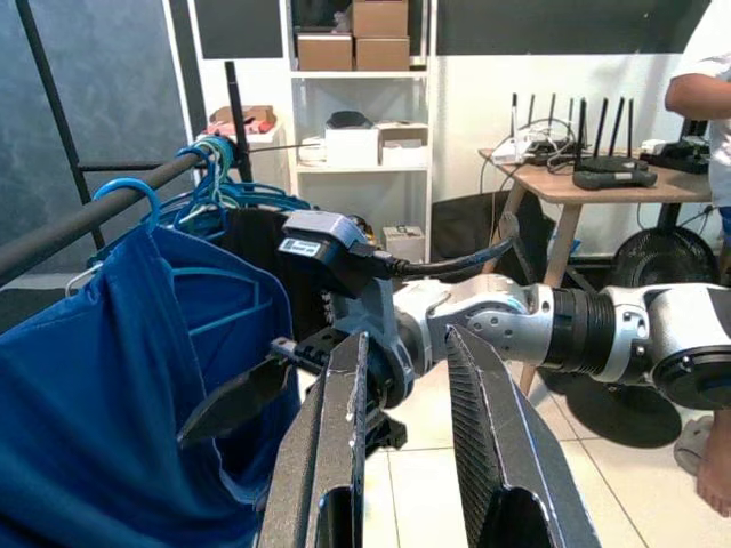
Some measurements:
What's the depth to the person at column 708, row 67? 98.7 cm
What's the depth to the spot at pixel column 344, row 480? 6.7 cm
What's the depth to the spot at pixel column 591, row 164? 124.4 cm
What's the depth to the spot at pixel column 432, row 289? 33.8 cm
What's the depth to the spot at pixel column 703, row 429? 121.2 cm
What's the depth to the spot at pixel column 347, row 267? 26.7 cm
